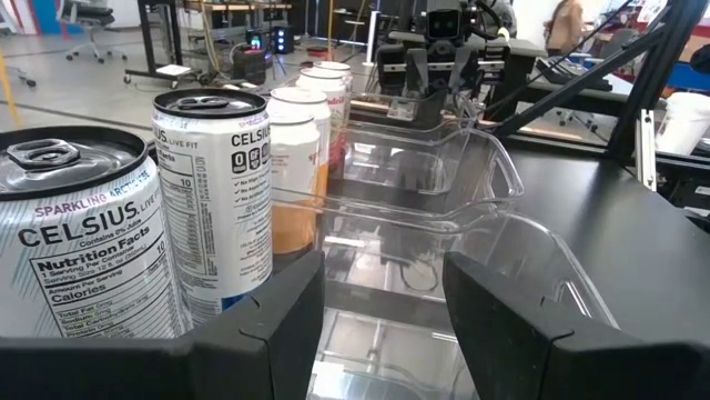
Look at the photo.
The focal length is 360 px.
the spot at [137, 83] range from camera	426.5 cm
lens-to-spot at [374, 306] distance	28.2 cm
point-to-point distance the spot at [112, 88]–the spot at [198, 175]	488.2 cm
lens-to-spot at [657, 257] distance	38.7 cm
measured depth of the spot at [101, 23]	475.9 cm
greater camera distance (the spot at [230, 147], the spot at [112, 88])	the spot at [112, 88]
depth to the spot at [198, 175]	16.9 cm
